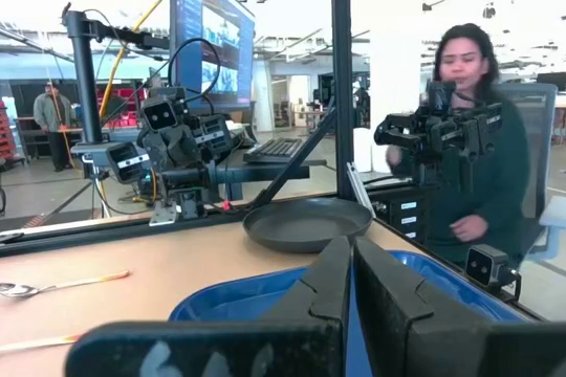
Input: In the image from the wrist camera, what shift lines the gripper up on the tray seen at (235,300) in cm? Number only. Count right and down as positive.
Output: [-12.7, 24.2]
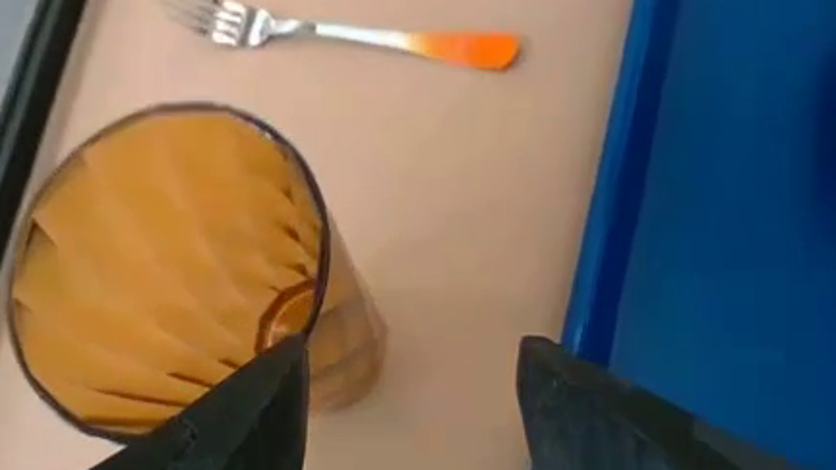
Input: In the image from the wrist camera, what shift lines the gripper up on the fork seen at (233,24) in cm? Number only. Count right and down as positive.
Output: [-8.9, -5.6]
